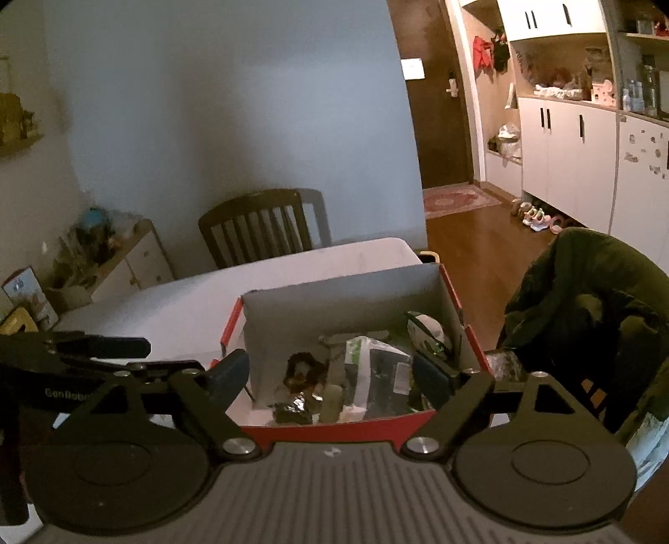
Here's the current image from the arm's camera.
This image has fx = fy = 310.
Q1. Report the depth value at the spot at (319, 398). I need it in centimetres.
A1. 36.7

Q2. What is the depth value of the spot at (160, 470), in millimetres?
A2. 43

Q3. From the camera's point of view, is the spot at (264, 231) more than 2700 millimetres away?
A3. no

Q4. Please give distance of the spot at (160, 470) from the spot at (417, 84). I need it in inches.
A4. 119.6

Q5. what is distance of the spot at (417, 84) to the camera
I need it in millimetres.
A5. 2363

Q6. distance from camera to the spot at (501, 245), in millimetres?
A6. 1906

